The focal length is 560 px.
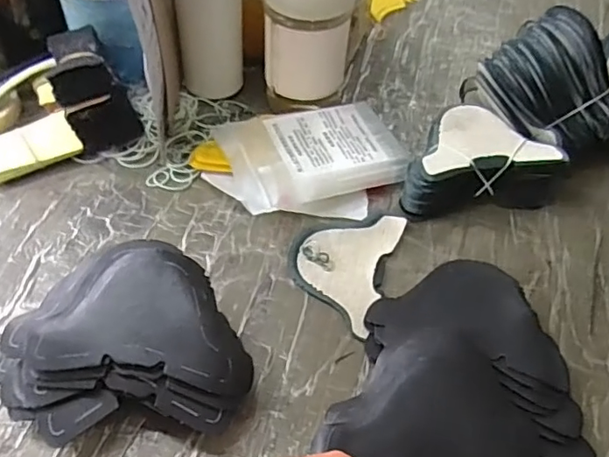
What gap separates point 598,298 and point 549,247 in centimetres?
6.0

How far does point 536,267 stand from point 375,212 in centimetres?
14.8

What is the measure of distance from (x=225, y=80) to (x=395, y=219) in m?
0.24

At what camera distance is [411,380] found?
1.273 ft

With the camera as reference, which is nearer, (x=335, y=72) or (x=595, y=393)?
(x=595, y=393)

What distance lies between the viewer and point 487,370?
39.7 cm

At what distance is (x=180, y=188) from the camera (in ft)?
1.73

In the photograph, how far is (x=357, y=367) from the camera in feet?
1.37

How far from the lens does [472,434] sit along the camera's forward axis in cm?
37.5

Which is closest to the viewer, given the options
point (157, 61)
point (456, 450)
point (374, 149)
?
point (456, 450)

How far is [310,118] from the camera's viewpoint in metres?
0.55

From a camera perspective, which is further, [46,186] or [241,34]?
[241,34]

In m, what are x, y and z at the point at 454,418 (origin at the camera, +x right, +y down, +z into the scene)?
(0.103, 0.131, 0.378)

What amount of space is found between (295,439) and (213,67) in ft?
1.25

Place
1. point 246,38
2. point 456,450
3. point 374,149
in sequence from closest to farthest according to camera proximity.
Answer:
point 456,450 → point 374,149 → point 246,38

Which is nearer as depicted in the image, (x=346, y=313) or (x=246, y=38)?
(x=346, y=313)

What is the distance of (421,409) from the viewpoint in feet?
1.24

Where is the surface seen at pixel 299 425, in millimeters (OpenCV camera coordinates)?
(-3, 139, 388)

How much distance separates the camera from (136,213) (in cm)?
50.7

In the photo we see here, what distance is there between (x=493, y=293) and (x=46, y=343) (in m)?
0.32

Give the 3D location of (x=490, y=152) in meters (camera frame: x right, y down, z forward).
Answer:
(0.168, -0.068, 0.512)

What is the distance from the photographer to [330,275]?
46.9 cm

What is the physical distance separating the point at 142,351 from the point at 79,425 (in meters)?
0.06
